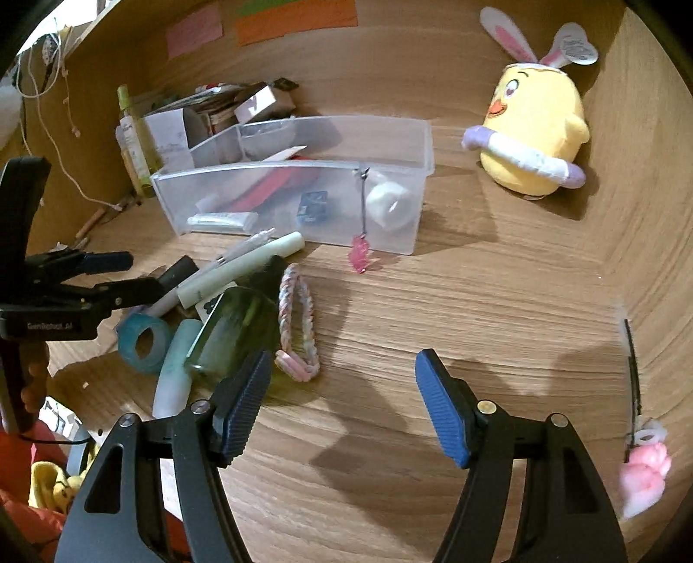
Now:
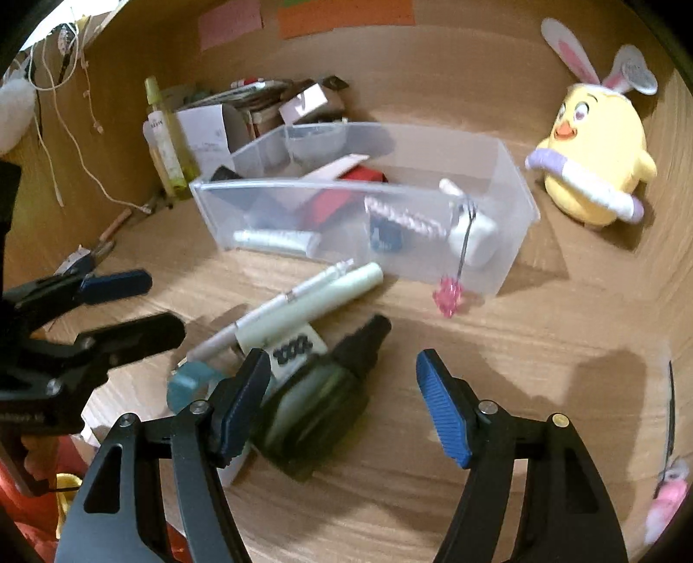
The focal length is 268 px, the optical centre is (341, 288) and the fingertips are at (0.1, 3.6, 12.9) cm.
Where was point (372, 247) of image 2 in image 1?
[299, 220]
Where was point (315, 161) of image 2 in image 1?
[265, 156]
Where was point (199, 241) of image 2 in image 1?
[161, 230]
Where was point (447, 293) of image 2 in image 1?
[358, 251]
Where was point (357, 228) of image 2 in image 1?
[289, 206]
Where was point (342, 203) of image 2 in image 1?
[278, 187]
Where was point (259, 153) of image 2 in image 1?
[216, 150]
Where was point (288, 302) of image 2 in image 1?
[219, 265]
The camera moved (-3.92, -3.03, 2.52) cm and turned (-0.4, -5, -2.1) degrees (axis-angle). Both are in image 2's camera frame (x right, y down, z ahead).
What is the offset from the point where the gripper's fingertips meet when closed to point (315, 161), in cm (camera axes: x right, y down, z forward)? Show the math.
In image 1: (265, 156)
Lens distortion: too large to triangulate
Depth by eye: about 31.1 cm
Right of the camera: about -3.3 cm
Down from the camera: about -16.0 cm
From the fingertips = (right, down, depth) - fingertips = (-3.3, -16.0, 31.1) - (0.1, 3.6, 12.9) = (-3.4, -19.6, 18.2) cm
Between the fingers? no
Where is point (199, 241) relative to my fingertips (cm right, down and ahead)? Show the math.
In image 1: (161, 230)
Lens distortion: too large to triangulate
Depth by eye: about 26.9 cm
Right of the camera: about -16.0 cm
Down from the camera: about -5.3 cm
From the fingertips = (right, down, depth) - fingertips = (-16.0, -5.3, 26.9) - (0.1, 3.6, 12.9) = (-16.1, -8.9, 14.0) cm
Between the fingers? no
